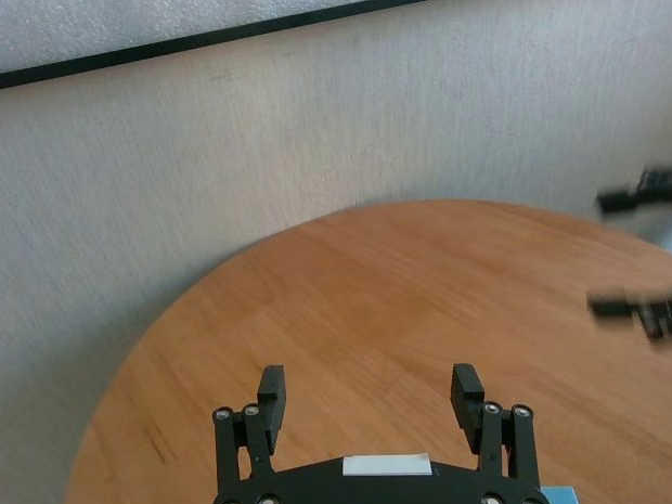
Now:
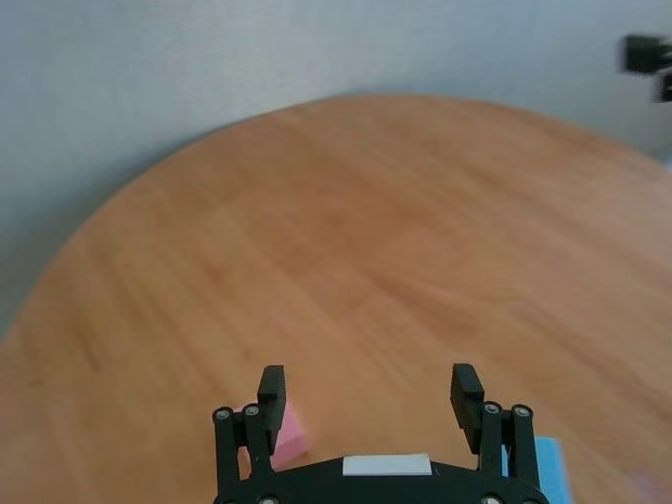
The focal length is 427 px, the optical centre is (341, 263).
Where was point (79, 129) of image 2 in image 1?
[140, 254]
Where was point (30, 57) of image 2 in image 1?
[108, 203]
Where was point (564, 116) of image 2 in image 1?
[557, 203]
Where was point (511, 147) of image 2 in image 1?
[508, 238]
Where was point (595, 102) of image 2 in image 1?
[584, 188]
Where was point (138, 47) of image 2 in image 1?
[190, 186]
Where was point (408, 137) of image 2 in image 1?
[417, 237]
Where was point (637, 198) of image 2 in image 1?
[627, 273]
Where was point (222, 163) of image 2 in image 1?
[259, 272]
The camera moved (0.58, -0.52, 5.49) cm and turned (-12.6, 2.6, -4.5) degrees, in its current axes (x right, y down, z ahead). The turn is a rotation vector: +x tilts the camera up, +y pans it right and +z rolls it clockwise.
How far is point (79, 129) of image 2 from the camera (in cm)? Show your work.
Match in image 1: (140, 254)
Lens distortion: small
Corrected for the turn = (140, 254) rotated by (12.6, -2.6, 4.5) degrees = (114, 139)
Parallax in x = 114 - 79 = 35 px
Pixels from centre = 114 - 341 = -227 px
Depth = (focal length · move right - pixels from centre · move ahead) / parallax = (427 · 0.58 - (-227) · 5.49) / 35 = (247.66 - (-1246.23)) / 35 = 1493.89 / 35 = 42.7 cm
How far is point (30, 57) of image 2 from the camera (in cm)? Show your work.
Match in image 1: (108, 203)
Lens distortion: small
Corrected for the turn = (108, 203) rotated by (12.6, -2.6, 4.5) degrees = (76, 78)
Parallax in x = 76 - 30 = 46 px
Pixels from centre = 76 - 341 = -265 px
Depth = (focal length · move right - pixels from centre · move ahead) / parallax = (427 · 0.58 - (-265) · 5.49) / 46 = (247.66 - (-1454.85)) / 46 = 1702.51 / 46 = 37.0 cm
